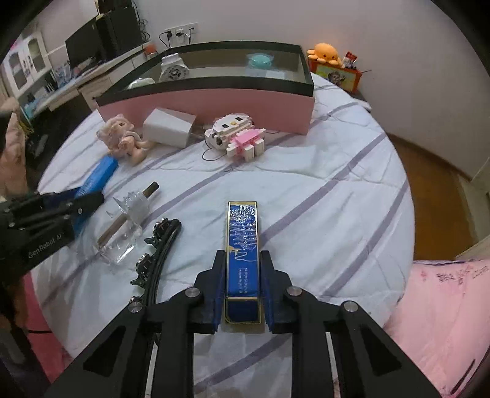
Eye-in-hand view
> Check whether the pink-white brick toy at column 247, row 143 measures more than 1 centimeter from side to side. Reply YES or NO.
YES.
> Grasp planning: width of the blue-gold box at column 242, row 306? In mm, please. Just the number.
17
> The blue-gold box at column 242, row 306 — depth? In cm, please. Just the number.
9.1
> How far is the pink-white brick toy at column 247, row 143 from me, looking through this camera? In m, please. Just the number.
0.154
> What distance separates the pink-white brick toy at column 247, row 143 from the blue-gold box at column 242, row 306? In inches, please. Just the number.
4.9
